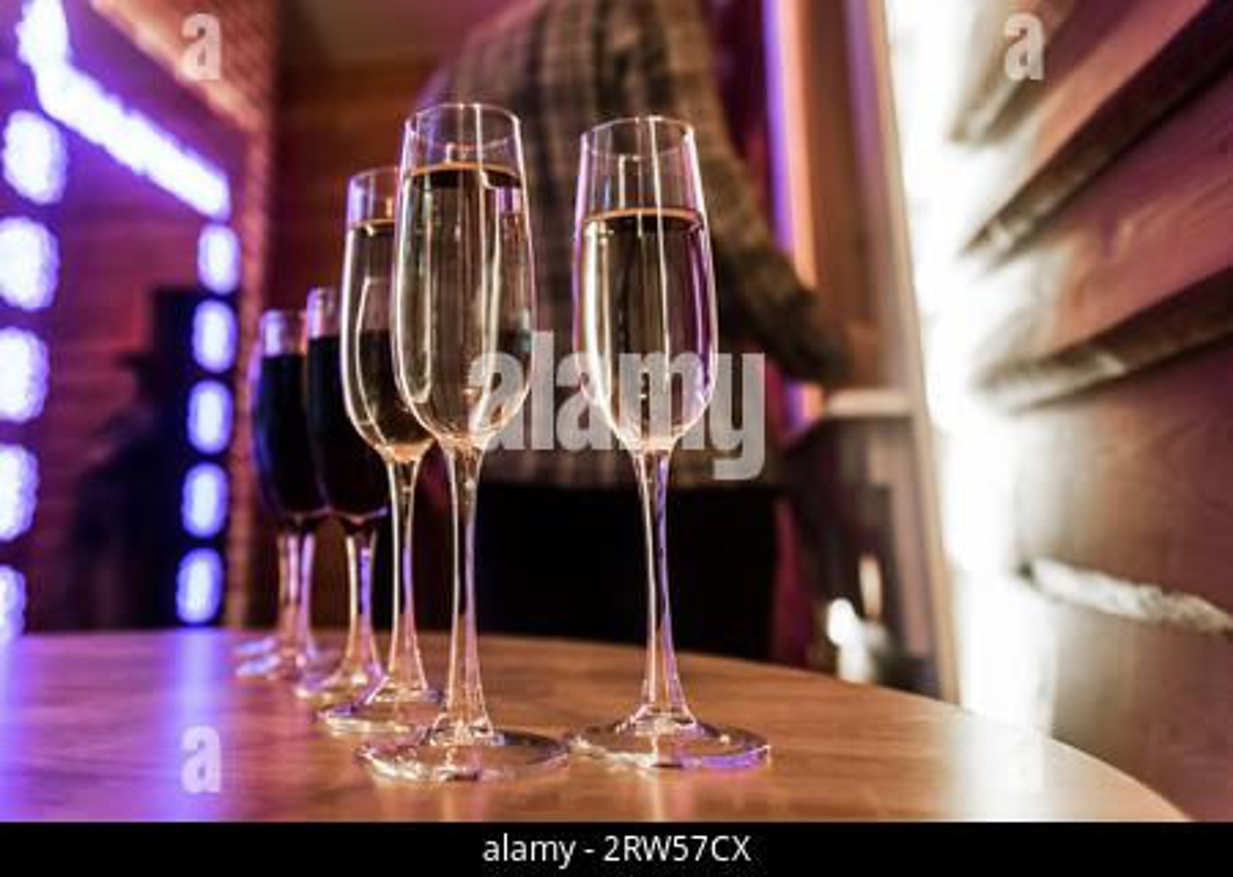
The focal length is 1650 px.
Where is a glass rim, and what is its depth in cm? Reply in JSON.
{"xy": [634, 121], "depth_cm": 58.3}
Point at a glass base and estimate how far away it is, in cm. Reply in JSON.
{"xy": [464, 757], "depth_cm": 52.0}
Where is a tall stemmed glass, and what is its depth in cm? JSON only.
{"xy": [461, 385], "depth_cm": 54.5}
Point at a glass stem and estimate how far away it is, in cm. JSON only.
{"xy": [464, 634], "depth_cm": 54.2}
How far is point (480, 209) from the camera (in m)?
0.562
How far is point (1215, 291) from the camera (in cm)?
62.2
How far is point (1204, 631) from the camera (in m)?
0.666
